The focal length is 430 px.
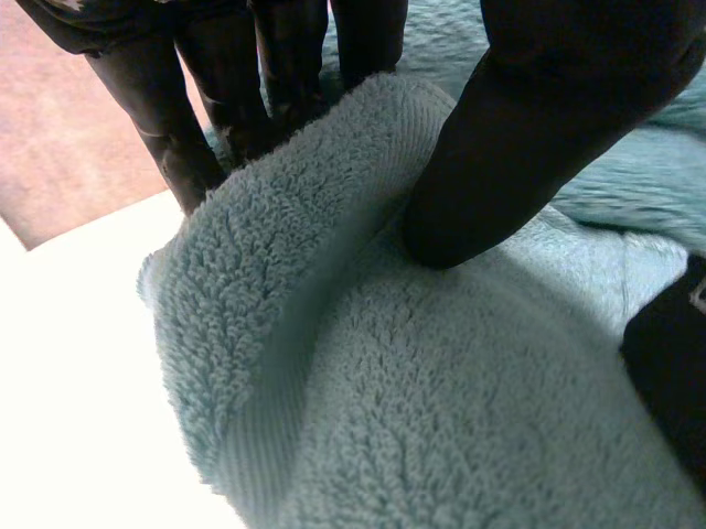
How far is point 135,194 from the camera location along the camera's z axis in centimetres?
67.9

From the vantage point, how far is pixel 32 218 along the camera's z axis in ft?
2.17

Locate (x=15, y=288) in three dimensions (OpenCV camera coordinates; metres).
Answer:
(-0.391, 0.023, 0.496)

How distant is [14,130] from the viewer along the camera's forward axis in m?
0.61

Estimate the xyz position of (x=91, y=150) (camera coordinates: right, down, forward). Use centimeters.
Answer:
(-39.2, -17.6, 64.0)

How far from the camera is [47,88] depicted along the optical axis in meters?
0.60

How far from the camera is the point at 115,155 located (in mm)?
651

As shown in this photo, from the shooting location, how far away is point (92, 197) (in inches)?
26.29

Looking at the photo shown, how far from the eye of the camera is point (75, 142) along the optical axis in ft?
2.07

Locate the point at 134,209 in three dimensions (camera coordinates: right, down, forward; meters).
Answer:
(-0.327, -0.087, 0.641)

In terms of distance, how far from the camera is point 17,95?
0.59 m

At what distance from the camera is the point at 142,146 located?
2.143 feet
